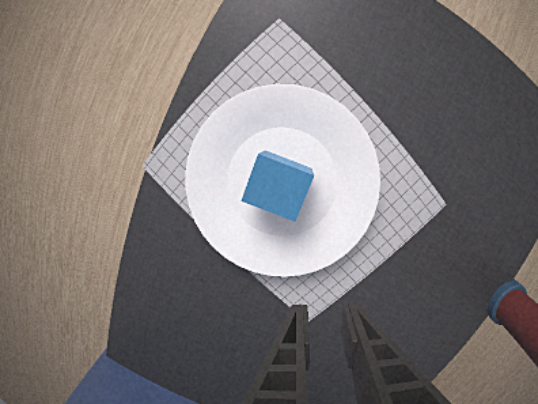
distance from fingertips to the plate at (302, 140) (mm): 303
the block horizontal side vs hand: left
lateral gap from the fingertips to point (208, 208) (mm; positive means left): 129
